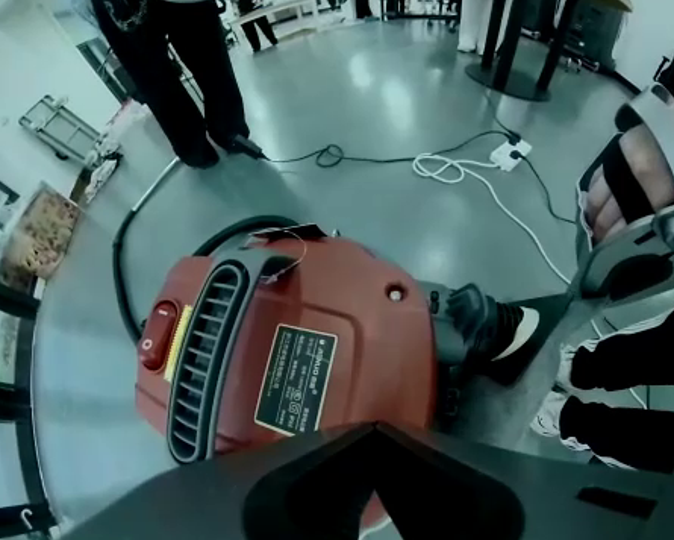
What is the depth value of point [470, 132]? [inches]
30.1 in.

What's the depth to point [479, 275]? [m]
0.518 m.

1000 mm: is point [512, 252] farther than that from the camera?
No.

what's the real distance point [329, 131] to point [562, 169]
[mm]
930 mm.

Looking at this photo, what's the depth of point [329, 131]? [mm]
936 mm.

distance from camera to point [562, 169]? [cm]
59.7 cm.

